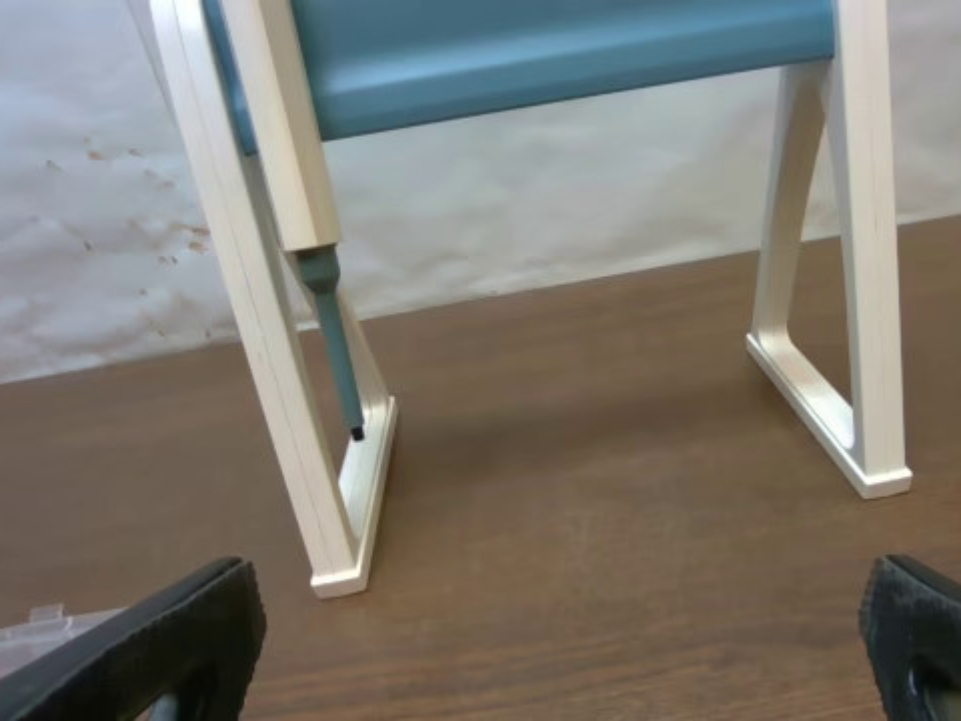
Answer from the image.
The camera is 25 cm above the work surface.
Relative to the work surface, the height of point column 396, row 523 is 0 cm.
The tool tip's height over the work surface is 17 cm.
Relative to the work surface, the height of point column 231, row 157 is 21 cm.
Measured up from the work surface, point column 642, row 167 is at 10 cm.
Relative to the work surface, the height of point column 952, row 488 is 0 cm.
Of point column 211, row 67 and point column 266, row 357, point column 211, row 67 is higher.
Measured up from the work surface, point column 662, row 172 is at 9 cm.
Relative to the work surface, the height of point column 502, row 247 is 4 cm.
